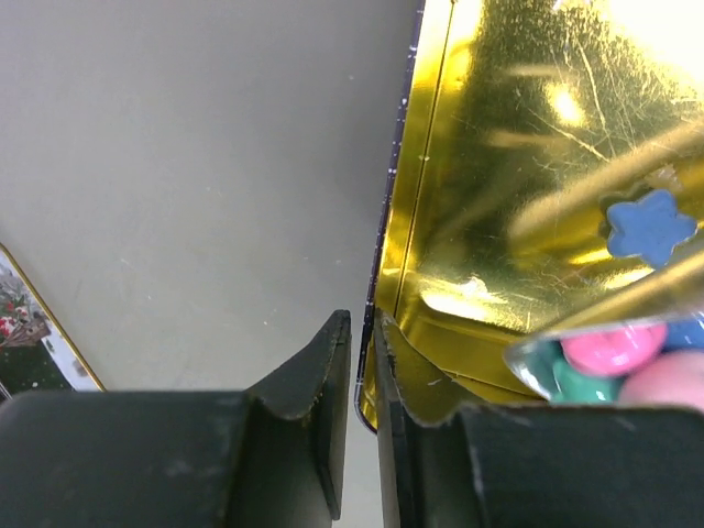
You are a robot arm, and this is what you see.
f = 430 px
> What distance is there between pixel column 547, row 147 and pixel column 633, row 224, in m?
I'd say 0.039 m.
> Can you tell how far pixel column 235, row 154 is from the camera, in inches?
It's 7.5 in away.
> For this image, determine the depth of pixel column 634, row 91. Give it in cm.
Close to 13.2 cm.
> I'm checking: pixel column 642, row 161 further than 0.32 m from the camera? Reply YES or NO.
NO
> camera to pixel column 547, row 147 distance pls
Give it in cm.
It's roughly 14.5 cm from the lens.
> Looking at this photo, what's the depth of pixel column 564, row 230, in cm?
15.3 cm from the camera.
